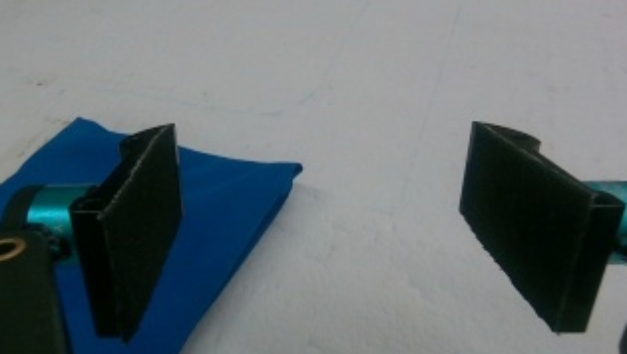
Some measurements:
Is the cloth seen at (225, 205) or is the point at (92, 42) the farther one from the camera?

the point at (92, 42)

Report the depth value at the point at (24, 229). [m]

0.070 metres

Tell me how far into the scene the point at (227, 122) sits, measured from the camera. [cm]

26.8 centimetres

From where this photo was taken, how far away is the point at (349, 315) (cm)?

17.8 centimetres

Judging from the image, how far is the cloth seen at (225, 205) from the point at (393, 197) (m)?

0.081 metres

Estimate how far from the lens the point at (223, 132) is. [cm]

26.2 centimetres

